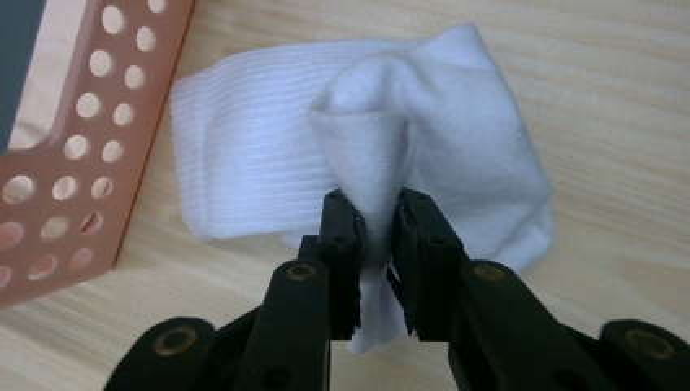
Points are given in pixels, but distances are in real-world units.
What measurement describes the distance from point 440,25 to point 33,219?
0.158m

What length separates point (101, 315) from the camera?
0.165 metres

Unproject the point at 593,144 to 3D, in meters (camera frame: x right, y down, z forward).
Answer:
(0.091, -0.019, 0.129)

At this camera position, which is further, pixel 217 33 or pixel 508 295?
pixel 217 33

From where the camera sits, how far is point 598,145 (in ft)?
0.421

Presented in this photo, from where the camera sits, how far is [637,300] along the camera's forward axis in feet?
0.418

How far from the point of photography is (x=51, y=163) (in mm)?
113

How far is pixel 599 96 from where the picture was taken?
128 millimetres

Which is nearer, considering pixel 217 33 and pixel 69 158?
pixel 69 158

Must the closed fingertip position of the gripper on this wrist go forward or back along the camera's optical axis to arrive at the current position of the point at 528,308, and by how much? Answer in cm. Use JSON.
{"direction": "back", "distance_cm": 5.3}

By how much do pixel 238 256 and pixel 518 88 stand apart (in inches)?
5.16

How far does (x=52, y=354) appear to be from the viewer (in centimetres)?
17.0

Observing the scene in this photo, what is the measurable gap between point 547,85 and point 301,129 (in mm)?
97

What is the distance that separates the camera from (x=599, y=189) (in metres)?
0.129

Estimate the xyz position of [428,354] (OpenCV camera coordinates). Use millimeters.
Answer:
(34, 63, 140)

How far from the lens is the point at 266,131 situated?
0.097 meters

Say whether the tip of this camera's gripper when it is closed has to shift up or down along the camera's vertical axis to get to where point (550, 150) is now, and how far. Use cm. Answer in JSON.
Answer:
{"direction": "up", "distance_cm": 2.3}

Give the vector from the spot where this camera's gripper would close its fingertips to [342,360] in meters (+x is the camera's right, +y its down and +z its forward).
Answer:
(-0.010, 0.062, 0.034)

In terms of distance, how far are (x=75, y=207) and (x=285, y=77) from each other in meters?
0.095

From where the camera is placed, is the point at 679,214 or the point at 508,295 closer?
the point at 508,295

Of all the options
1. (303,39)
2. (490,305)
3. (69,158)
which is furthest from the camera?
(303,39)

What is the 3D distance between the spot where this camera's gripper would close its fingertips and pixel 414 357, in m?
0.068

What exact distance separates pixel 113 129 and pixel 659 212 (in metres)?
0.202

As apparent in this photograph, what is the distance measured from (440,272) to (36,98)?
0.637 feet

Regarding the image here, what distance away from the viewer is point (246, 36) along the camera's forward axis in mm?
150

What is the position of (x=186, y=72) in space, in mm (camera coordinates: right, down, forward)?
(-69, -54, 155)

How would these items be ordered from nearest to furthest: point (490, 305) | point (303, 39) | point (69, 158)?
point (490, 305) < point (69, 158) < point (303, 39)
